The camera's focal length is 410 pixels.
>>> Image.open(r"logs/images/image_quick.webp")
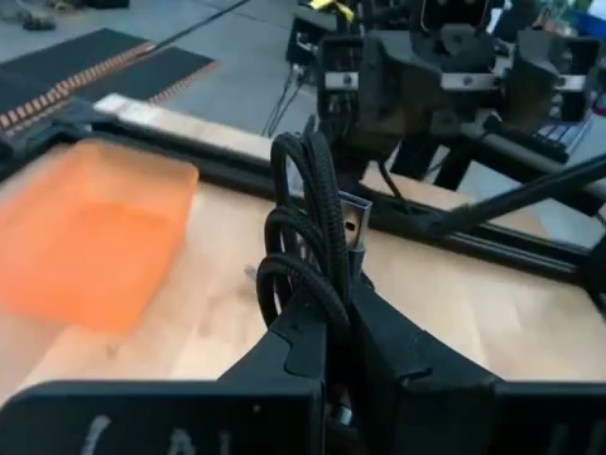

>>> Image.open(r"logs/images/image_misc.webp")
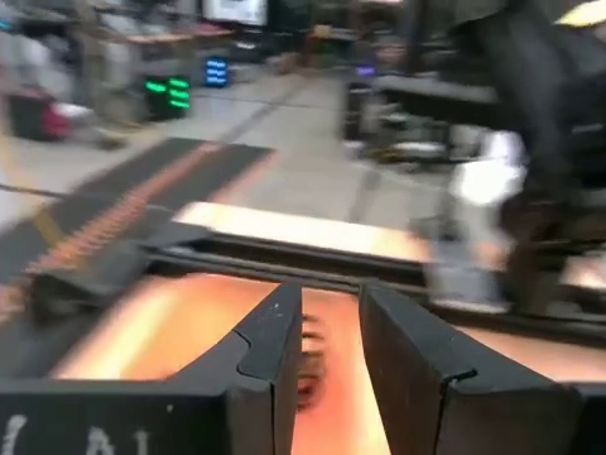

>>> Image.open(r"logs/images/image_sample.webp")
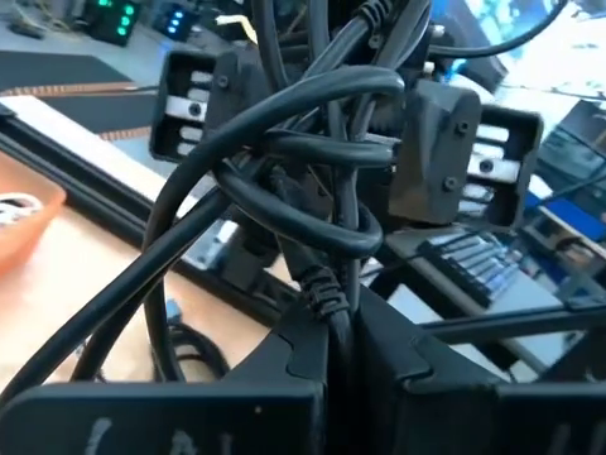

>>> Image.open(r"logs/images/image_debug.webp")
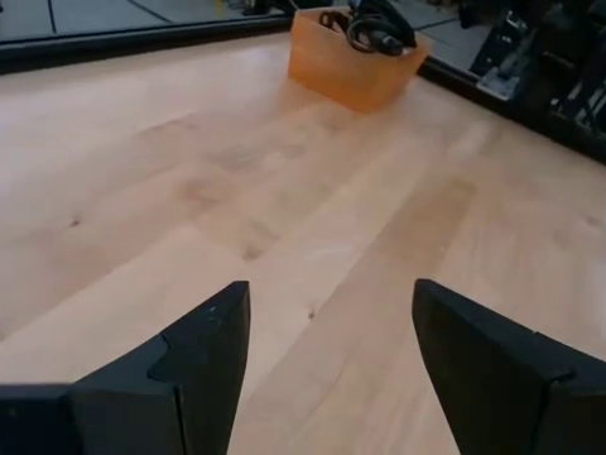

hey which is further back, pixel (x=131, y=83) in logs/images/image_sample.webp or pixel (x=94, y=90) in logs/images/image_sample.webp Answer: pixel (x=131, y=83) in logs/images/image_sample.webp
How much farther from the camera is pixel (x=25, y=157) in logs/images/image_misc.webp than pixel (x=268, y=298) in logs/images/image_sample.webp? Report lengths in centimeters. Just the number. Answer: 254.4
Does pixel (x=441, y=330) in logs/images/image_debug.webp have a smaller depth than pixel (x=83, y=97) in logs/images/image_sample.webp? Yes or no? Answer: yes
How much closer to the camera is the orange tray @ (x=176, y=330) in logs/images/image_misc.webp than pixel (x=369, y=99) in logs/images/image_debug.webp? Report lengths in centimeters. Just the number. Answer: 18.0
